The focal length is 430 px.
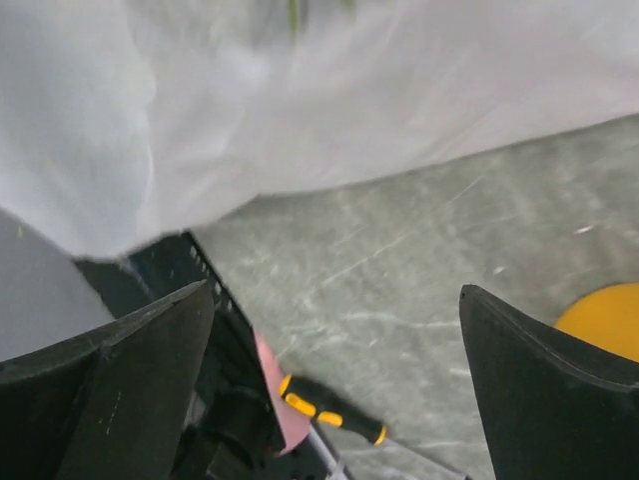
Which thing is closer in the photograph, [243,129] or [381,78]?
[381,78]

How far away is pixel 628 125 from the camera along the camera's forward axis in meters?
0.276

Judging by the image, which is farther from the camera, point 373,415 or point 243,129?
point 373,415

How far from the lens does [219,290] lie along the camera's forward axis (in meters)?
0.389

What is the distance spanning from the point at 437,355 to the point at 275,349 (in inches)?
5.69

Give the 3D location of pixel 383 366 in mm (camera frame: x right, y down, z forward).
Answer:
(57, 111, 377)

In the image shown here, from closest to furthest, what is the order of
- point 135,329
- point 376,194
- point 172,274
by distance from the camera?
point 135,329
point 376,194
point 172,274

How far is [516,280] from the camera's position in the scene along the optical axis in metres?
0.326

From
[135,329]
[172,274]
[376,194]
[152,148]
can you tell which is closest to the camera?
[135,329]

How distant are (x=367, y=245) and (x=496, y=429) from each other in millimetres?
241

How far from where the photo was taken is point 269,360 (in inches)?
15.79

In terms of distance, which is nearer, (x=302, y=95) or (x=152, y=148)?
(x=302, y=95)

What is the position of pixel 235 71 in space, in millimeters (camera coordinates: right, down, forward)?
(-62, -125, 326)

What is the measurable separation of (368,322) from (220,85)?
0.223 m

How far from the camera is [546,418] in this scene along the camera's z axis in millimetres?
80

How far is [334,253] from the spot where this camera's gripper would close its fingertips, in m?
0.204

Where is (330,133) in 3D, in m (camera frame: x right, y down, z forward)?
(0.009, -0.079, 0.323)

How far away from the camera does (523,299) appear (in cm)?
33.0

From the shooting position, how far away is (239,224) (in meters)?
0.365

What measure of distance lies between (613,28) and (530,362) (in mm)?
277

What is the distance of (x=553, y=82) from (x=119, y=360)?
11.86 inches

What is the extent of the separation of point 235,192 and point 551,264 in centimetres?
25.4

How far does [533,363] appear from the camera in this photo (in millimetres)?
85

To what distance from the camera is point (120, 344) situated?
0.094m

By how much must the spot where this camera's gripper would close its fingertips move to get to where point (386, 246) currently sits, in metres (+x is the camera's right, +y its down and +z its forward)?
(0.049, -0.013, 0.192)

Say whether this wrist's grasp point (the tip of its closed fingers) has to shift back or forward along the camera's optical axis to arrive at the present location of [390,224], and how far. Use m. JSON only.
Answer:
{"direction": "forward", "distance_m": 0.186}

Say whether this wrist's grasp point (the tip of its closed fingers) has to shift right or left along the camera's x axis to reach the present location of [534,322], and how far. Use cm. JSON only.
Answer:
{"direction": "right", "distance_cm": 4.7}
